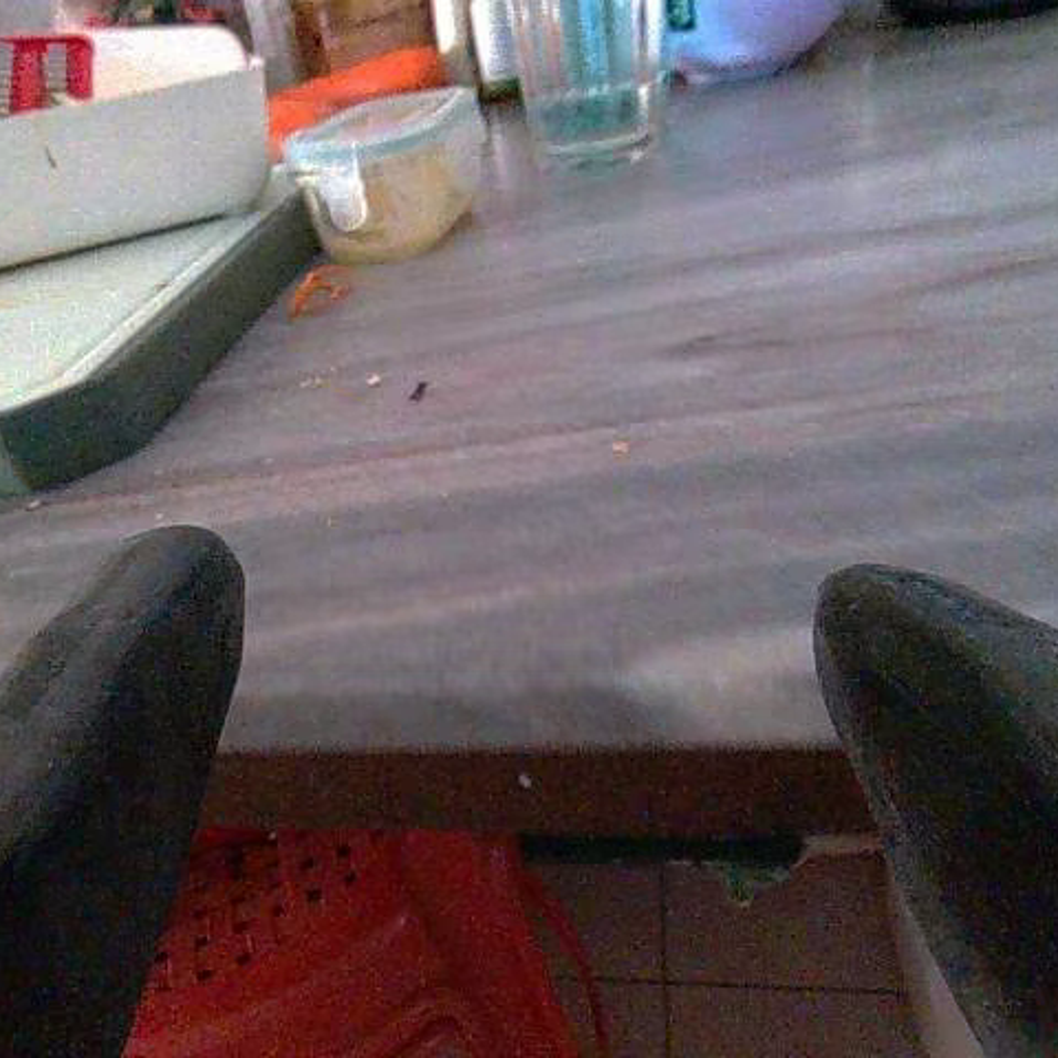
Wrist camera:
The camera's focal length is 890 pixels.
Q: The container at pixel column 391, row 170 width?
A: That'd be about 7.2 centimetres.
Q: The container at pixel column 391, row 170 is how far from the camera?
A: Its depth is about 32.6 centimetres.
